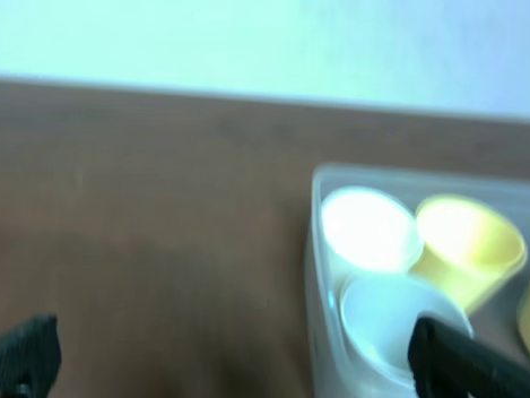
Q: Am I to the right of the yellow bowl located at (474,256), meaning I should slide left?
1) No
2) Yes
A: 1) No
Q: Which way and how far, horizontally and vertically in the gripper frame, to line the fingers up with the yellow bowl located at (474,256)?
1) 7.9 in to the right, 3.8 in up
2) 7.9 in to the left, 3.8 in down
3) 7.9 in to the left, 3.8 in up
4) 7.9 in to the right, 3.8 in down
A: 4) 7.9 in to the right, 3.8 in down
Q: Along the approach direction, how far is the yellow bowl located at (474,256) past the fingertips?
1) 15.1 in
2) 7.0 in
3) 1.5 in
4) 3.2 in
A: 2) 7.0 in
